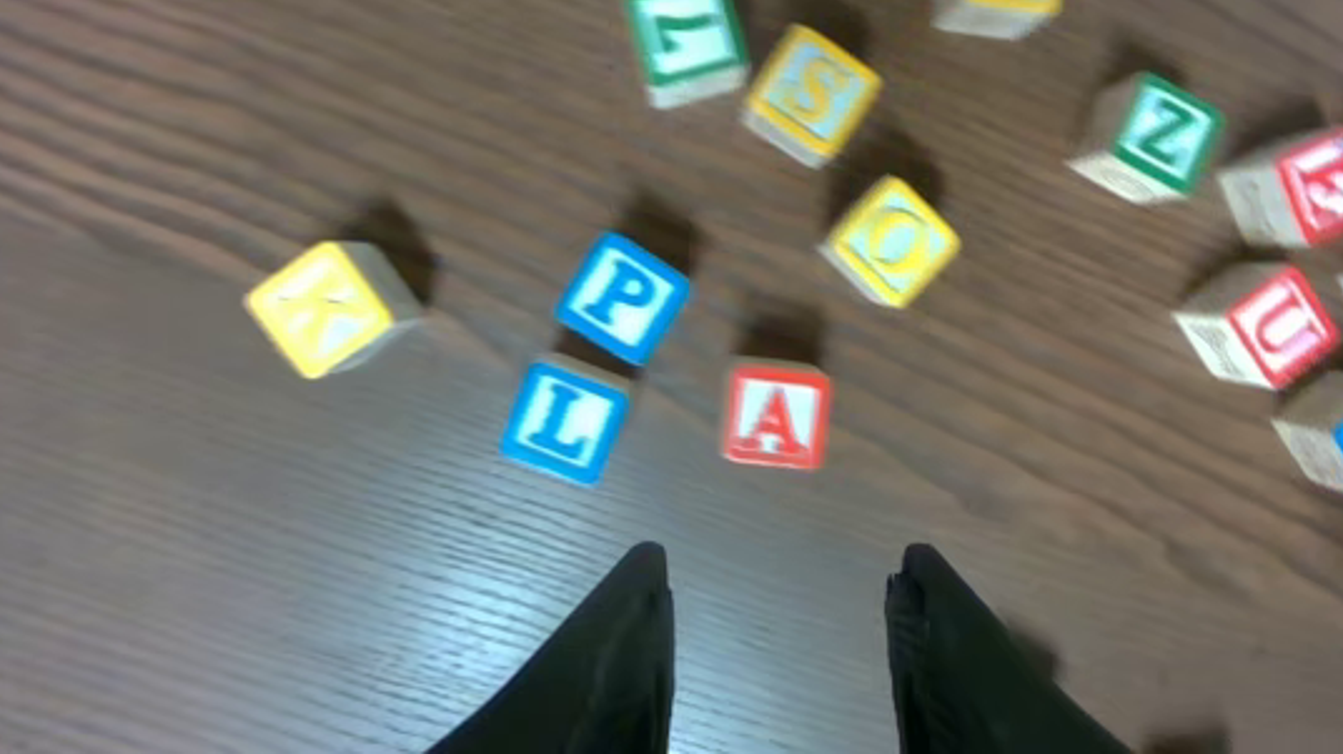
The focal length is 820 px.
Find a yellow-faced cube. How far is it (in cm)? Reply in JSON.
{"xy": [888, 249], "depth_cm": 24.9}
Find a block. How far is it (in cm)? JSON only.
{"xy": [331, 304], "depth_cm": 23.4}
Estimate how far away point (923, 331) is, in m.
0.281
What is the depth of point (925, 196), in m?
0.280
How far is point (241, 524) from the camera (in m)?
0.263
